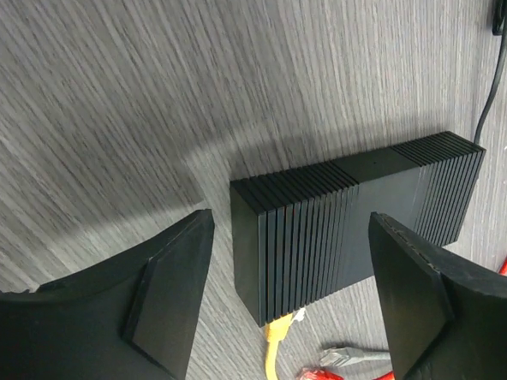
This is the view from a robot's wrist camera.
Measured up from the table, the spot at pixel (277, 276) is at 0.03 metres.
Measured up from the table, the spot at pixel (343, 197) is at 0.03 metres.
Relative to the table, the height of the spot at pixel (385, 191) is 0.03 metres.
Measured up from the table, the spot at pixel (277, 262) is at 0.03 metres.
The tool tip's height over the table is 0.03 metres.
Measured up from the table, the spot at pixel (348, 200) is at 0.03 metres.
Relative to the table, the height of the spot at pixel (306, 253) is 0.03 metres.
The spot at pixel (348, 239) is 0.03 metres above the table.
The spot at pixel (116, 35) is 0.00 metres above the table.
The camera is 0.13 metres above the table.
